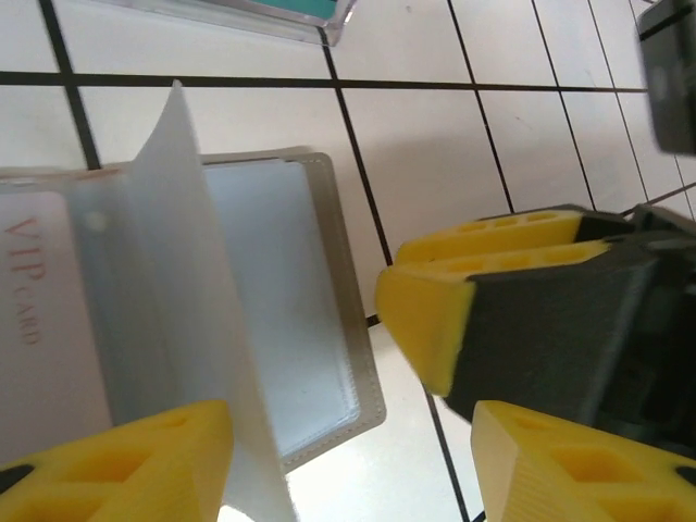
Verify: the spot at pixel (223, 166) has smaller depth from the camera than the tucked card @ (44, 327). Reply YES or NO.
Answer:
NO
